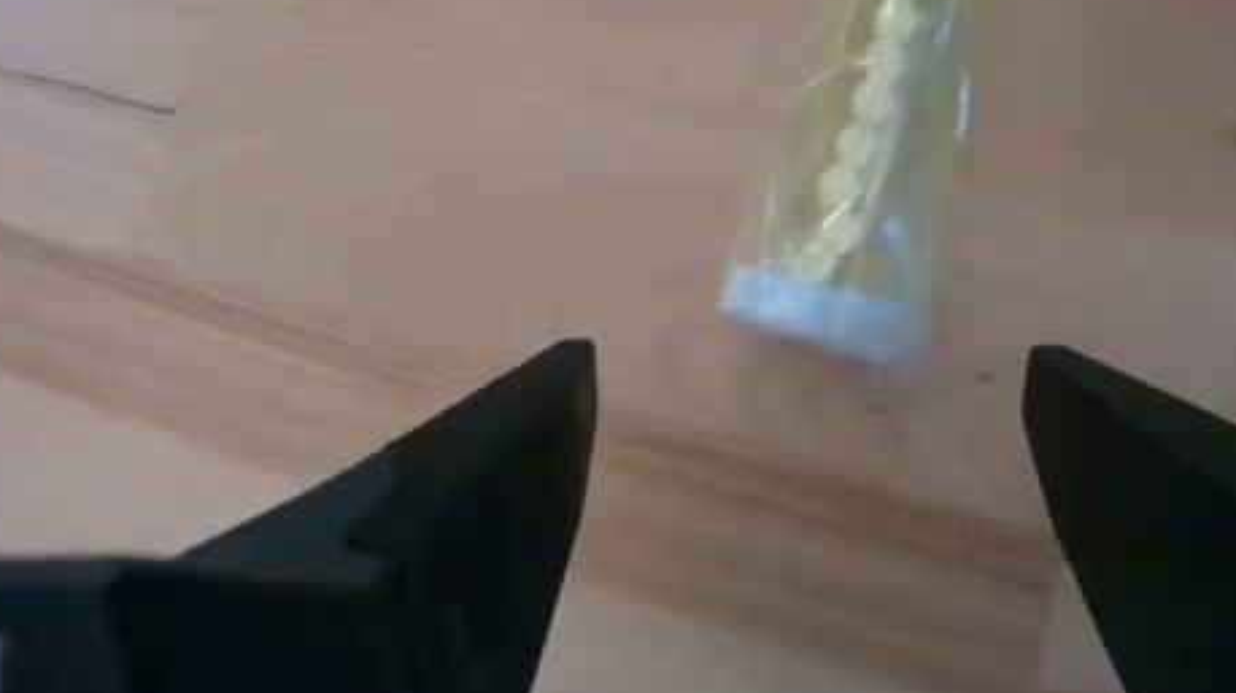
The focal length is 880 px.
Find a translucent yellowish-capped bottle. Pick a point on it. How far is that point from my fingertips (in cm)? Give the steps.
Where the fingertips would meet: at (817, 372), depth: about 10.9 cm
Translucent yellowish-capped bottle: at (829, 281), depth: about 13.1 cm
Ahead = object depth - fingertip depth = 13.1 - 10.9 = 2.2 cm
Right of the fingertips: about 0.4 cm
Down from the fingertips: about -1.0 cm
Straight-line distance = sqrt(ahead^2 + right^2 + down^2) = sqrt(2.2^2 + 0.4^2 + (-1.0)^2) = 2.4 cm
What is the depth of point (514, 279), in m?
0.14
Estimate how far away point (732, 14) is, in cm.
13.8
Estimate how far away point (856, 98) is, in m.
0.13
